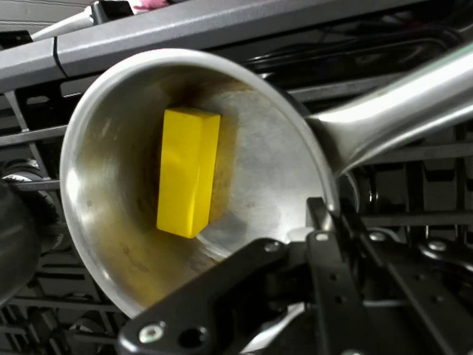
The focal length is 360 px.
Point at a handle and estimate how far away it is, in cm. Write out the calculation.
Pixel: (440, 84)
Edge pixels: (440, 57), (468, 119)
Size in pixels = √((468 − 440)² + (119 − 57)²) = 68 px
Real size ≈ 2.9 cm
Depth = focal length × real size ÷ size in pixels = 360 × 2.9 ÷ 68 = 15.4 cm
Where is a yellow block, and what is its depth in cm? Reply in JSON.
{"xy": [188, 172], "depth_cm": 22.0}
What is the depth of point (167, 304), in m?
0.094
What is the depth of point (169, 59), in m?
0.162
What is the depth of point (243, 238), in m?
0.242
